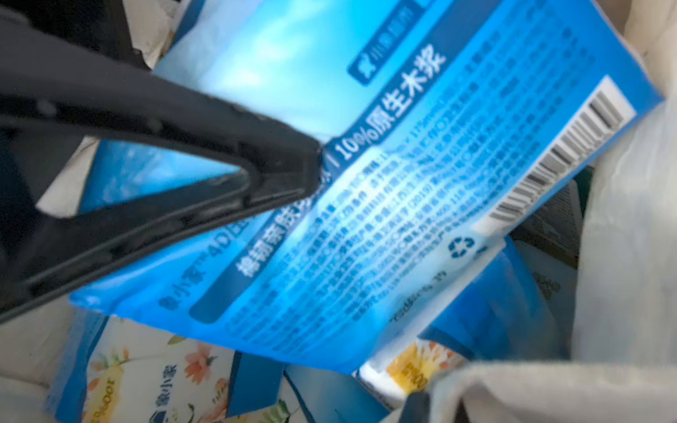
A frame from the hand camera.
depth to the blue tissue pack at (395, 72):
9 cm
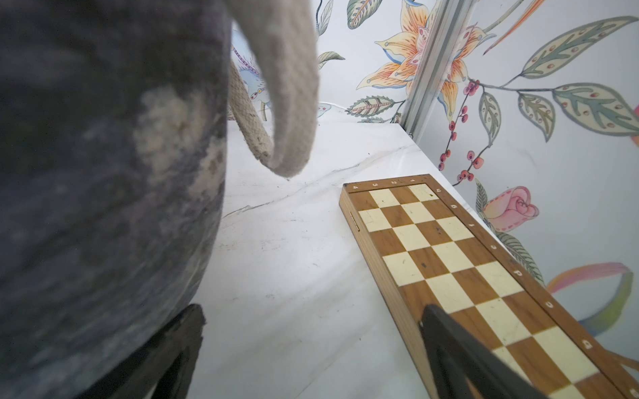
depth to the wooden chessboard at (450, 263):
20 cm
